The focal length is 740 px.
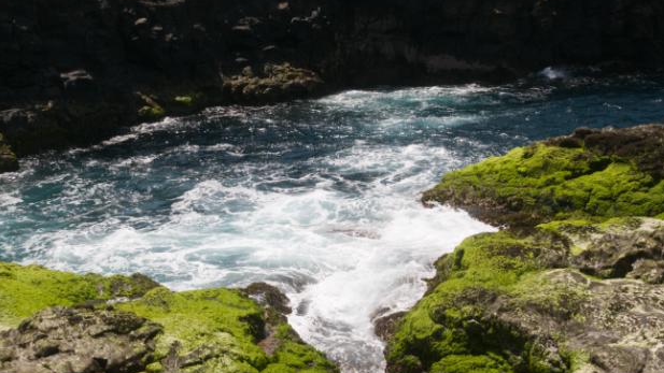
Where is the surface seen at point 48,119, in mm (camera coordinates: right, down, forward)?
(-18326, -4322, 47354)

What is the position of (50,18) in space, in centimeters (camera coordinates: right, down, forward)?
(-1996, -1187, 5202)

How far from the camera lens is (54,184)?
4099 centimetres

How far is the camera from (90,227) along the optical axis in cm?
3472

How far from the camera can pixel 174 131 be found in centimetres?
5131

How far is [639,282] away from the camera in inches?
813

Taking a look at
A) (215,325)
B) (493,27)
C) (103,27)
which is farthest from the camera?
(493,27)

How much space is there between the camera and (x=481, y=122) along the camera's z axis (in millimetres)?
51615

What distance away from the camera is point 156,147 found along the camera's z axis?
47.7m

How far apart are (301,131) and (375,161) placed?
9113 millimetres

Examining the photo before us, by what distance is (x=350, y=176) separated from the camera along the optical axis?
4098 cm

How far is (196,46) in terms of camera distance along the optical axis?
57575 mm

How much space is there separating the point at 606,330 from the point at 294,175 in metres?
25.5

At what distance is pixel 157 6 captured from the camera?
56589 mm

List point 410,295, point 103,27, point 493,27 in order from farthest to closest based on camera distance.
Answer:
point 493,27 → point 103,27 → point 410,295

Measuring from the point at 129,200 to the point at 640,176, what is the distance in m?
24.3

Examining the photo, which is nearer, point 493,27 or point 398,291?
point 398,291

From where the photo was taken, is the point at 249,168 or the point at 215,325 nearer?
the point at 215,325

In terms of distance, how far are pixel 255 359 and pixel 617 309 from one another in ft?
30.5

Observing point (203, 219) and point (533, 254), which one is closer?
point (533, 254)

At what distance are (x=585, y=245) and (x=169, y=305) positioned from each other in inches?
517

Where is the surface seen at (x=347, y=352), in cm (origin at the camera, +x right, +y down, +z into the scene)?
(44, 494, 2205)

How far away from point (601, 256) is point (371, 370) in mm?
7671
